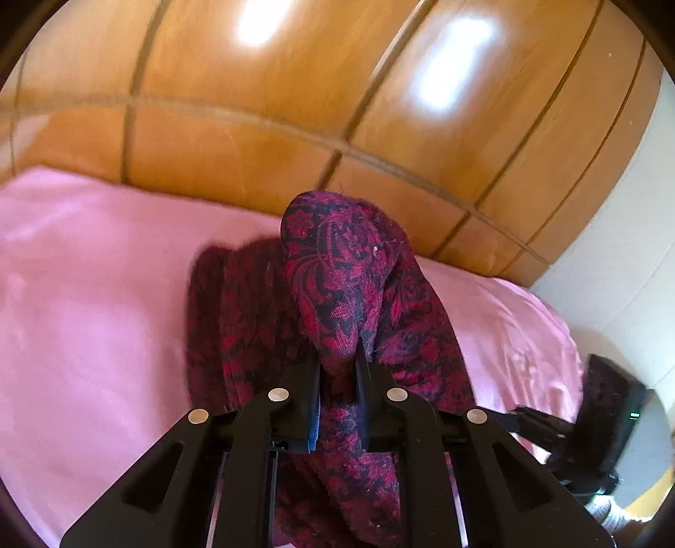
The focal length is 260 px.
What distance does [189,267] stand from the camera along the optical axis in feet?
0.908

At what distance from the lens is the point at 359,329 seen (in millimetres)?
123

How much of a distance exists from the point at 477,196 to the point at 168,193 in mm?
666

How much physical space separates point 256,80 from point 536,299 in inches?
43.30

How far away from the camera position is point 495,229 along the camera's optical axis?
0.647 meters

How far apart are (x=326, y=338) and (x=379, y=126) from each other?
1.328 ft

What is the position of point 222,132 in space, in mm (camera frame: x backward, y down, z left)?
(-329, -232, 181)

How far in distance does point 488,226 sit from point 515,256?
26.8cm

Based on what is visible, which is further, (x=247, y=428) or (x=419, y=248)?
(x=419, y=248)

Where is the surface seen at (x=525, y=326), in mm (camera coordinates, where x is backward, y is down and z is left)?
(-616, 131, -550)

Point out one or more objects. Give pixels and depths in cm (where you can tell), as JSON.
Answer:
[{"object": "glossy wooden headboard", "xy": [295, 105], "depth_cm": 33.0}, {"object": "pink bedsheet", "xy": [105, 316]}, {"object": "dark red patterned garment", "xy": [337, 295], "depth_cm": 12.5}]

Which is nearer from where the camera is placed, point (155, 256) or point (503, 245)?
point (155, 256)

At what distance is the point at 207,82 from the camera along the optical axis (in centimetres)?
25.9

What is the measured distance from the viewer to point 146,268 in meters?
0.244

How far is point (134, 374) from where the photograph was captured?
0.167m

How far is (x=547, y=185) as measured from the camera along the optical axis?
1.795 ft

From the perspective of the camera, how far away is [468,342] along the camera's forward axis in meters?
0.426

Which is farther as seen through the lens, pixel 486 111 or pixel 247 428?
pixel 486 111
